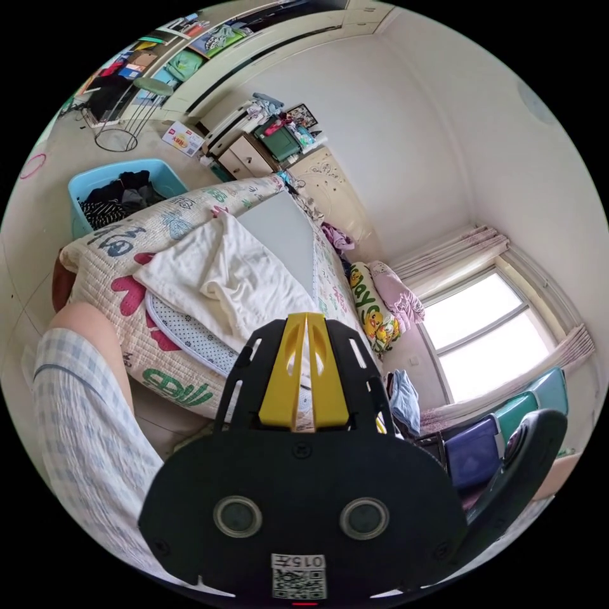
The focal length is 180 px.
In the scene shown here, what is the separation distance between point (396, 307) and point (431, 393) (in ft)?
2.81

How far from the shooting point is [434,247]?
204.9 centimetres

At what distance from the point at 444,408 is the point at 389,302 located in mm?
1004

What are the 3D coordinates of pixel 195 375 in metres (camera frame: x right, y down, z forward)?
(-0.199, 0.118, 0.272)

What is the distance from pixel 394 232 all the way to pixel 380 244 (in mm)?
281

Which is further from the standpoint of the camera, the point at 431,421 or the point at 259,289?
the point at 431,421

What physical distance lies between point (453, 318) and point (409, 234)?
4.344 feet

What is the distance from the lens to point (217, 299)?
0.940 feet

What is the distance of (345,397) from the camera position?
68mm

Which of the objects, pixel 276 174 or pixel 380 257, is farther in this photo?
pixel 380 257

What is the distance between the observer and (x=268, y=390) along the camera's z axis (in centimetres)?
7.1

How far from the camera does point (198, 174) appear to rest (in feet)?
3.65

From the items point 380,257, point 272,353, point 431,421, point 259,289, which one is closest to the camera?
point 272,353

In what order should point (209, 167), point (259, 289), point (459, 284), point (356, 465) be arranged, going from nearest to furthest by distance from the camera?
1. point (356, 465)
2. point (259, 289)
3. point (209, 167)
4. point (459, 284)

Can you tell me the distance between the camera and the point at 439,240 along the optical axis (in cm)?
208.7

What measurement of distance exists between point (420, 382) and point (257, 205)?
1847 millimetres

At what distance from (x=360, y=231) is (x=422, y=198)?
103.3 cm

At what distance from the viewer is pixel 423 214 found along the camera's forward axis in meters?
1.97

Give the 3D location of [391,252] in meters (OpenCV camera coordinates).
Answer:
(1.298, -0.869, 2.428)

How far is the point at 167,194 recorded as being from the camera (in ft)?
1.89

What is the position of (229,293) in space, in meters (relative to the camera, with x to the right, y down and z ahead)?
(-0.147, -0.033, 0.323)

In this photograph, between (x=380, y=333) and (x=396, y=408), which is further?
(x=380, y=333)

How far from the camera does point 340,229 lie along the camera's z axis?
7.116ft
